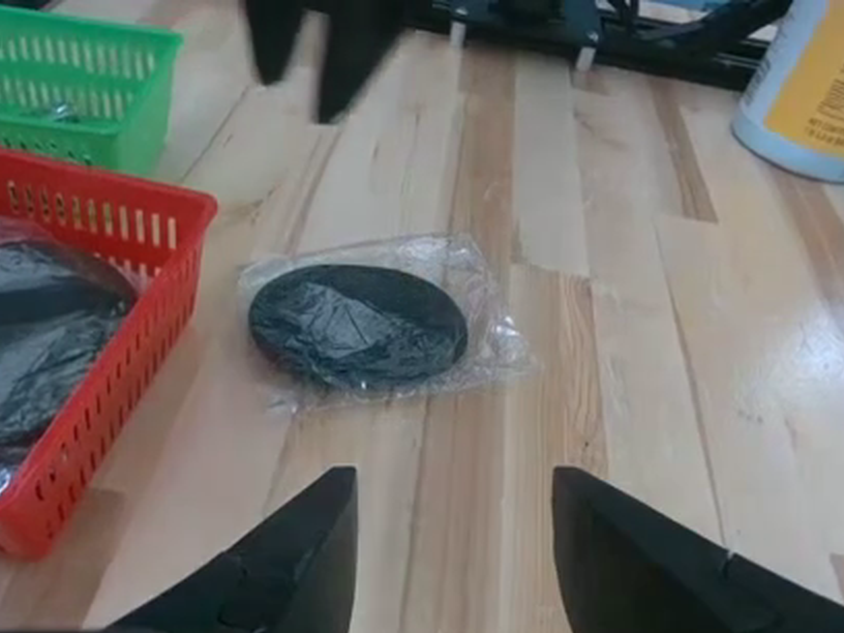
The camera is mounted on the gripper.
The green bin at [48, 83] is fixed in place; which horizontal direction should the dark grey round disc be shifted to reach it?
left

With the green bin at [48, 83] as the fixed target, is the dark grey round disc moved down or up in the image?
up

